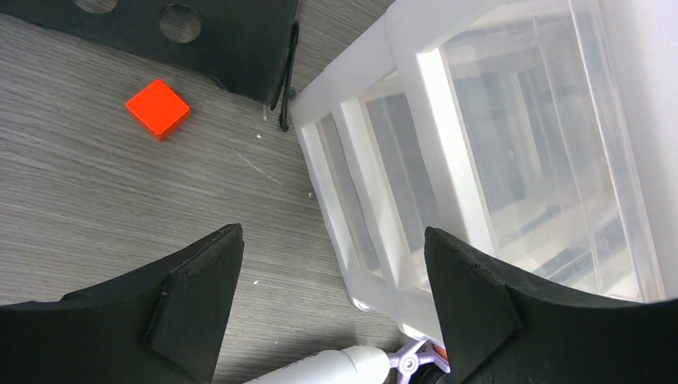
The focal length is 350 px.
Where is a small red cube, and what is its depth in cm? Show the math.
Position in the image: (156, 107)
Edges: (141, 125), (174, 92)
Size in pixels = √((174 − 141)² + (125 − 92)²) = 47 px
True size ≈ 2.6 cm
Depth = focal length × true size ÷ size in pixels = 350 × 2.6 ÷ 47 = 19.4 cm
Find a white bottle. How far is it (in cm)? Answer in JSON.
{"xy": [356, 364], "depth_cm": 23.2}
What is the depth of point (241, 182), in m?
0.24
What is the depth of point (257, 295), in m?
0.24
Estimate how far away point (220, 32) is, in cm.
23.2
